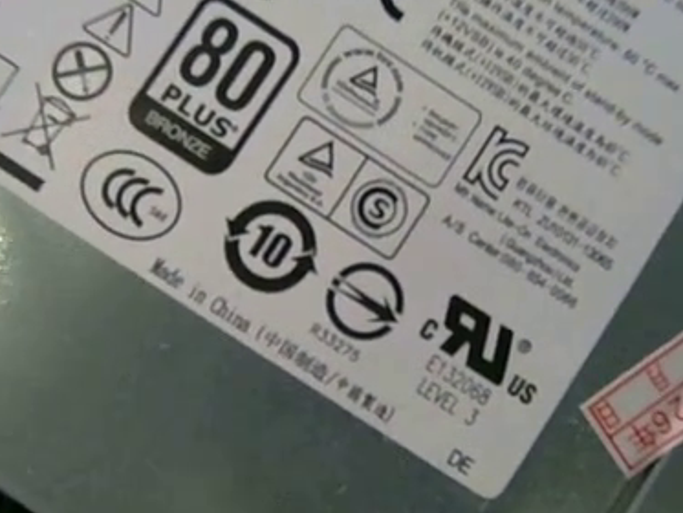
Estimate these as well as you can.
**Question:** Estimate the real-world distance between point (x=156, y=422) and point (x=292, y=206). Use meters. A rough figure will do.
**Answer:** roughly 0.02 m

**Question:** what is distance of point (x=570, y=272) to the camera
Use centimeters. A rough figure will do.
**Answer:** 6 cm, roughly.

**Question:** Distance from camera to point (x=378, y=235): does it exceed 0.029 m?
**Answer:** yes

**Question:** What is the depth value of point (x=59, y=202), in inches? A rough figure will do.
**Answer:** 2 in, roughly.

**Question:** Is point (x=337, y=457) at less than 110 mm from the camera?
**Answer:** yes

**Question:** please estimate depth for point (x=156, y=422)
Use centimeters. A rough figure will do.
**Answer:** That's 5 cm.

